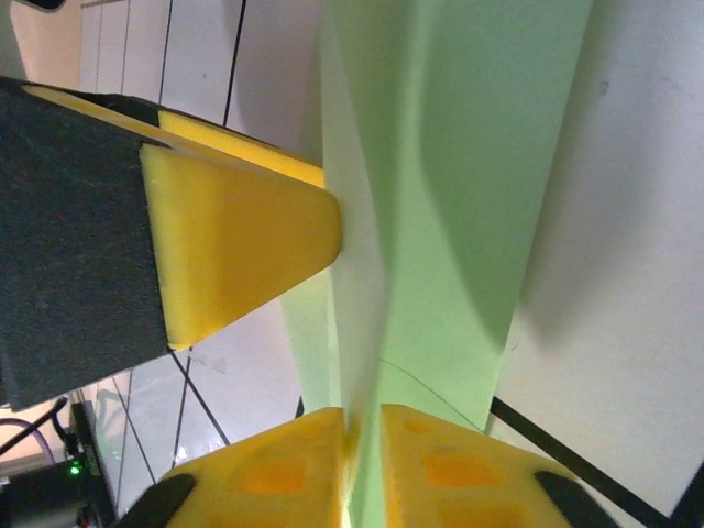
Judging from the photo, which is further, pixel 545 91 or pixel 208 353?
pixel 208 353

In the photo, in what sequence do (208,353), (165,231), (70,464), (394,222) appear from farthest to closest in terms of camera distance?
(70,464)
(208,353)
(394,222)
(165,231)

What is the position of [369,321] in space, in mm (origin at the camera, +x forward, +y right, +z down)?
(120, 5, 15)

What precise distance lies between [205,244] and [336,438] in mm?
40

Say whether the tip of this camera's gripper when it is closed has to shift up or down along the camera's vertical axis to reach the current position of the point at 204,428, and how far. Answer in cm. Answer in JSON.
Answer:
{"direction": "down", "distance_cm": 4.8}

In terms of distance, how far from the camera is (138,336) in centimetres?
7.3

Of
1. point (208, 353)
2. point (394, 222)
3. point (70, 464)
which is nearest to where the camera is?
point (394, 222)

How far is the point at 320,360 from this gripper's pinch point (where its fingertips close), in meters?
0.06

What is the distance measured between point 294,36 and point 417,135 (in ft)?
0.26

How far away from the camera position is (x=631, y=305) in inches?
2.99

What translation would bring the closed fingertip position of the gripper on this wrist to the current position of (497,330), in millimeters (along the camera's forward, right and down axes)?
(2, 30, -21)

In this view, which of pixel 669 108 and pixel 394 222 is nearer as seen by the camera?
pixel 669 108

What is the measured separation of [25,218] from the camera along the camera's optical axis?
6.5 centimetres

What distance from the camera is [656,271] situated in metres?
0.07

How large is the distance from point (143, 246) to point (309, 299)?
8.4 cm

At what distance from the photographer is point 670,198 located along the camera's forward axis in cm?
7.2

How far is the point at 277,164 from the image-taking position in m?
0.13

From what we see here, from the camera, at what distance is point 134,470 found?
0.33 metres

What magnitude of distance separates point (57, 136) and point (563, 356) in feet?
0.31

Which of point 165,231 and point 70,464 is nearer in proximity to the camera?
point 165,231

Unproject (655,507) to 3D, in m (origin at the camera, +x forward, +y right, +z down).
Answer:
(0.074, 0.052, 0.041)

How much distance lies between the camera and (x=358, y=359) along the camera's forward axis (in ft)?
0.40

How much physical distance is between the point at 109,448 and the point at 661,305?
0.45m

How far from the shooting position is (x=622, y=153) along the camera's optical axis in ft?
0.25

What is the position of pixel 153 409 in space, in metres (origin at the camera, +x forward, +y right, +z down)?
(0.289, -0.133, 0.094)

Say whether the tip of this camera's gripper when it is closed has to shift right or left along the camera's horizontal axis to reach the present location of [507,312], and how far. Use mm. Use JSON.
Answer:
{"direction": "right", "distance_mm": 32}
